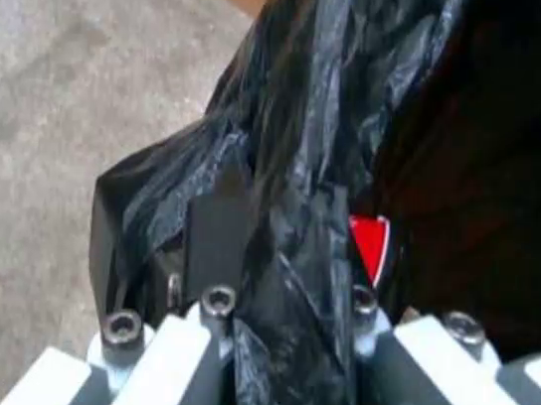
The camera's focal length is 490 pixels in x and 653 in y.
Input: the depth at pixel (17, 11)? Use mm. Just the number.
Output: 584
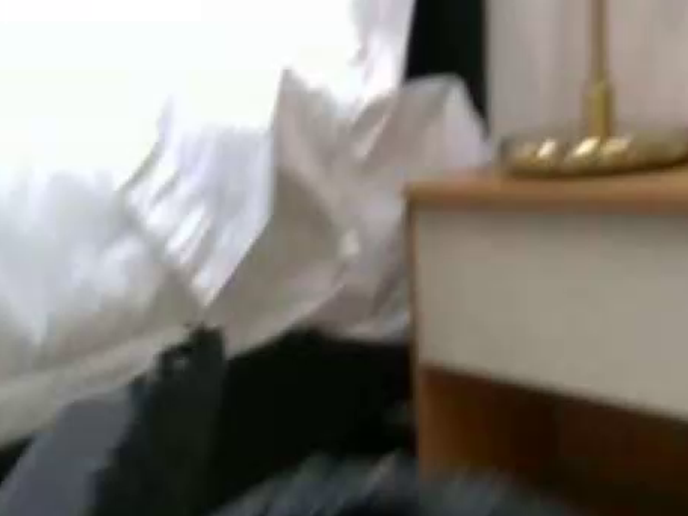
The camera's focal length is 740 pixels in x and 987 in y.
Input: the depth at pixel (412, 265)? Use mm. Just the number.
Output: 914
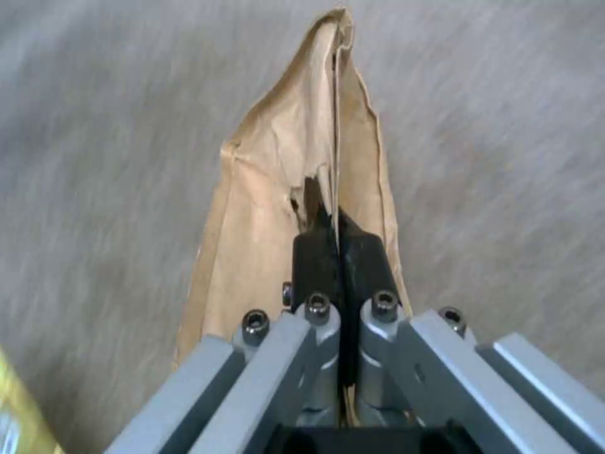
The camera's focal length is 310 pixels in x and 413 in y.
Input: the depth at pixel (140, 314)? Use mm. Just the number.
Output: 192
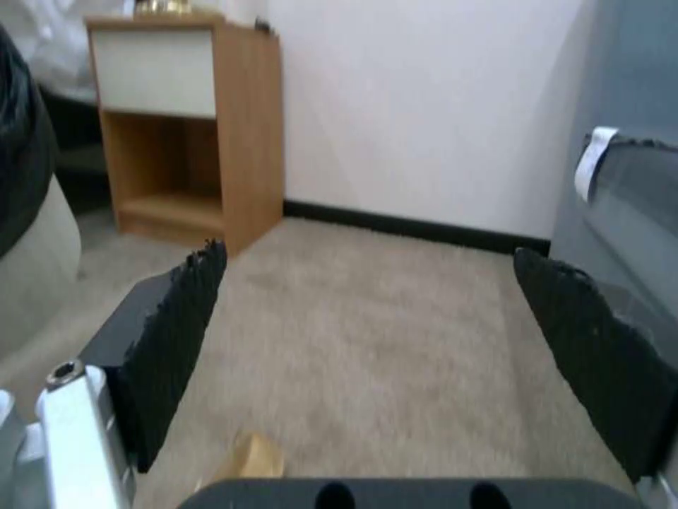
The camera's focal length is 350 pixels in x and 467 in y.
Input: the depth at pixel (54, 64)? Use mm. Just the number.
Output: 857
